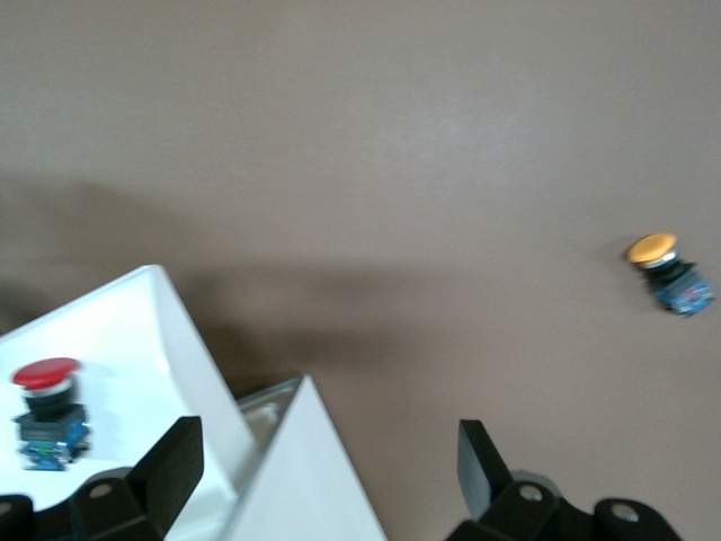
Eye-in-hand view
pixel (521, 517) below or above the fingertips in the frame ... below
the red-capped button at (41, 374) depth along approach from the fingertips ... 155 millimetres
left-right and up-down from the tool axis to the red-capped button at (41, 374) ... 226 millimetres to the left / 34 millimetres down
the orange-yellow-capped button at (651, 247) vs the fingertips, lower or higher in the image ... higher
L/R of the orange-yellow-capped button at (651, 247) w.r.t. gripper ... right
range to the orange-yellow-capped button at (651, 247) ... 412 millimetres
